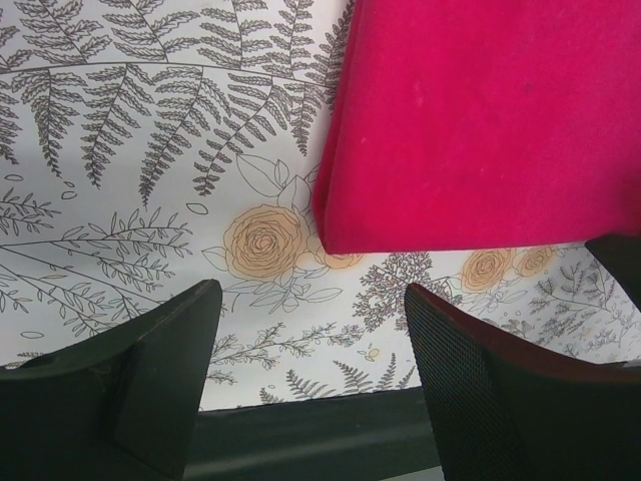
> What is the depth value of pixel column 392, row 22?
~13.7 centimeters
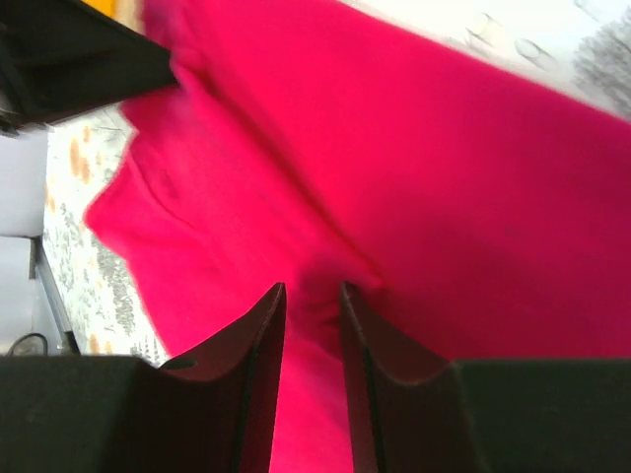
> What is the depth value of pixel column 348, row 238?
~14.8 centimeters
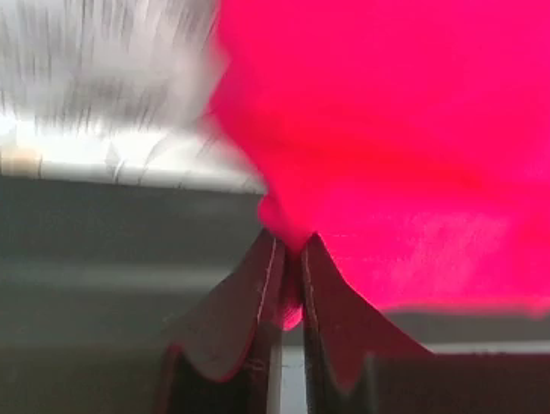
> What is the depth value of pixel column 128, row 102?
~15.1 centimeters
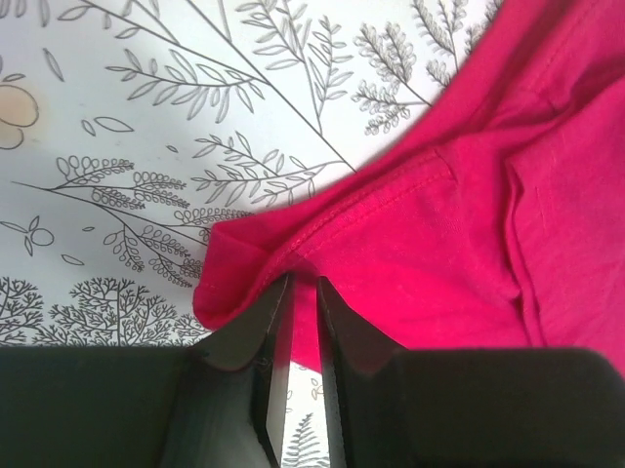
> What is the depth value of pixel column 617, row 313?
~28.4 centimeters
